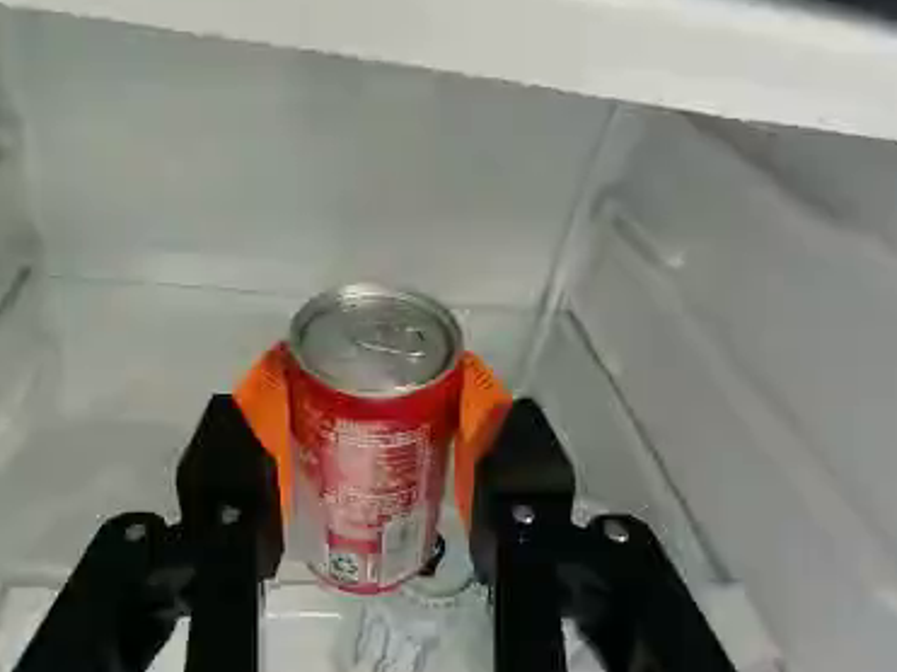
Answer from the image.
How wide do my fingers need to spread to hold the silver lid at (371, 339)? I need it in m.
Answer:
0.054 m
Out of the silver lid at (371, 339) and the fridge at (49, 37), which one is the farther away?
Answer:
the fridge
